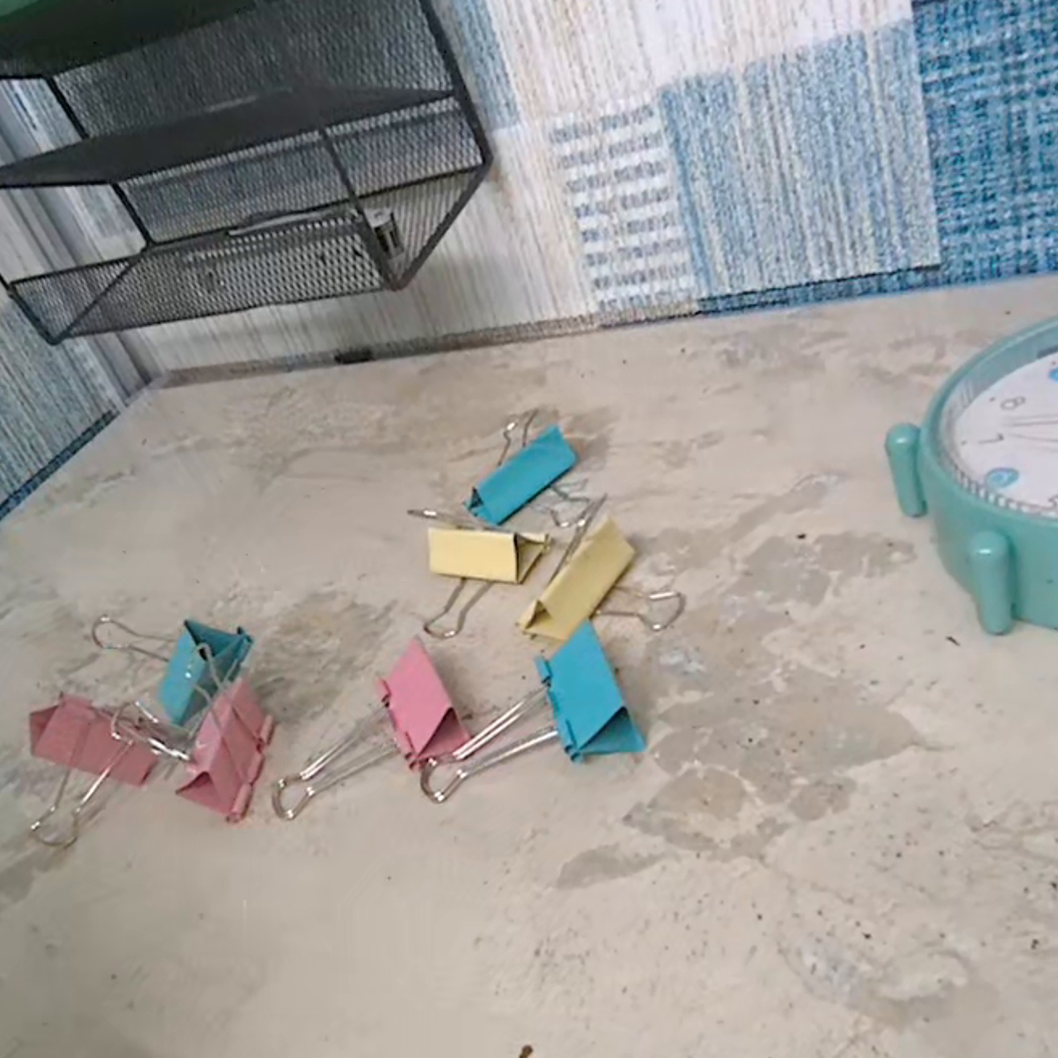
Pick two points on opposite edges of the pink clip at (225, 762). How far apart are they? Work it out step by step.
Physical size ≈ 4.9 cm
Opposite edges: (210, 807), (250, 688)
Apparent size = sqrt((250 - 210)^2 + (807 - 688)^2) = 126 px
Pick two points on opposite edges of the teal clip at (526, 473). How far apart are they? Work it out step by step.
Physical size ≈ 5.6 cm
Opposite edges: (475, 514), (568, 442)
Apparent size = sqrt((568 - 475)^2 + (514 - 442)^2) = 118 px
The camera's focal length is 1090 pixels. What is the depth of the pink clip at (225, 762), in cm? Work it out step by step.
Depth = focal length * physical size / apparent size = 1090 * 4.9 / 126 = 42.4 cm
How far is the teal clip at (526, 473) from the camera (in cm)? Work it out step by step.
Depth = focal length * physical size / apparent size = 1090 * 5.6 / 118 = 51.7 cm
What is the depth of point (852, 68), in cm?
52.3
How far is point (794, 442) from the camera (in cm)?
47.9
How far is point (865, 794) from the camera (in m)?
0.33
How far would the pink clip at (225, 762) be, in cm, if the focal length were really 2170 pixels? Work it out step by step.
Depth = focal length * physical size / apparent size = 2170 * 4.9 / 126 = 84.4 cm
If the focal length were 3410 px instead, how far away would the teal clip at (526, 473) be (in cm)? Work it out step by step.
Depth = focal length * physical size / apparent size = 3410 * 5.6 / 118 = 161.8 cm
